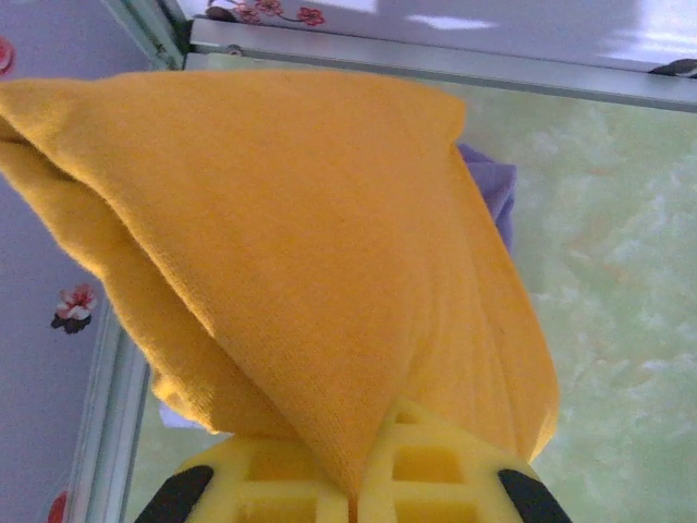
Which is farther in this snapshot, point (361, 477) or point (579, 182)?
point (579, 182)

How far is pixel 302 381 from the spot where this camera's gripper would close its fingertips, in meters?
0.033

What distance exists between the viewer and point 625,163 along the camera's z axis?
0.308 m

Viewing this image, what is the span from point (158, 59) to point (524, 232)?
1.041 ft

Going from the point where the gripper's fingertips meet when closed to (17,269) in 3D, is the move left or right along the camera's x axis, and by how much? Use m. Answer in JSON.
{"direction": "left", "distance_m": 0.197}

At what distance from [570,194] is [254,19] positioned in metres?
0.273

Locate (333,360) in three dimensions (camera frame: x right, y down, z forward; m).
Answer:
(-0.002, 0.016, 0.070)

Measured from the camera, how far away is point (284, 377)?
0.215 feet

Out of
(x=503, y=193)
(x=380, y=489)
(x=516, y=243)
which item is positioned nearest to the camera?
(x=380, y=489)

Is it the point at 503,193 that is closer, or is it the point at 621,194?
the point at 503,193

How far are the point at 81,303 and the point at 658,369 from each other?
41.4cm

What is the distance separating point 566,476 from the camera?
0.285m

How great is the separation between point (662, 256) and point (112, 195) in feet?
1.151

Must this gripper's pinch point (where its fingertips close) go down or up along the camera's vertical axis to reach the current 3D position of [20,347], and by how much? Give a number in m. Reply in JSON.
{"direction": "down", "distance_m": 0.023}

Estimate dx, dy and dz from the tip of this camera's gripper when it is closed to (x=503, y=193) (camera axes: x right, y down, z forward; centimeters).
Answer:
(9.9, -7.4, 18.0)

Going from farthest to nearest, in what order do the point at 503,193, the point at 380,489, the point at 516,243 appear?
1. the point at 516,243
2. the point at 503,193
3. the point at 380,489

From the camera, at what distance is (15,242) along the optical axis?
24.6 centimetres

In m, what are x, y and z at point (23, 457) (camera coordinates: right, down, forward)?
(-0.212, 0.128, 0.277)

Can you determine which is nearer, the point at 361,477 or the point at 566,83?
the point at 361,477

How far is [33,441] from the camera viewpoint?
11.19 inches

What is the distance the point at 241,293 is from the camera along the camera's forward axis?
0.220 feet

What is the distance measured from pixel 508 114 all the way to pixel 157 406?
0.324 meters

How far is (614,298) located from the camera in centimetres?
29.8

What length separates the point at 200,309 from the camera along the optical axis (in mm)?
64

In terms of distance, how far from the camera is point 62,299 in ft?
0.964

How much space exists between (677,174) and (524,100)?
0.403 ft

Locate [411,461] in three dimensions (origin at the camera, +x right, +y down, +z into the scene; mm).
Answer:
(11, 34, 72)
